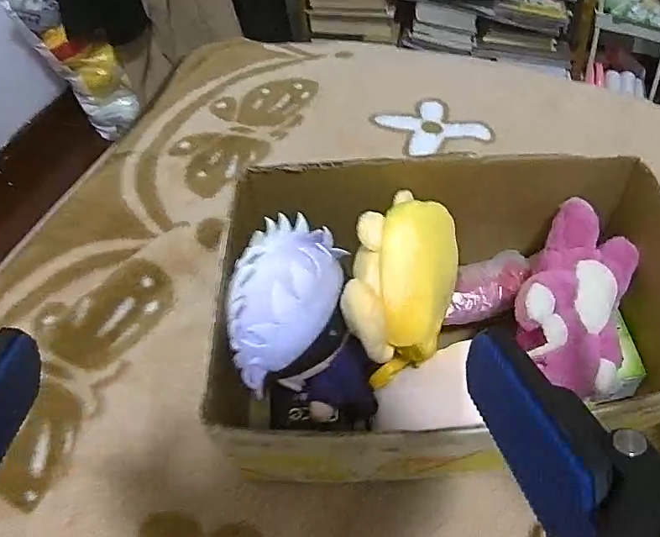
The distance between the lens and the surface at (386, 459) is 22.3 cm.
Subtracting the depth of the surface at (155, 336) from that of the surface at (235, 50) gives 28.5 cm.
Seen from the camera, the surface at (333, 445) lies at a depth of 19.6 cm.
In camera coordinates, the surface at (149, 367) has a depth of 32.2 cm.
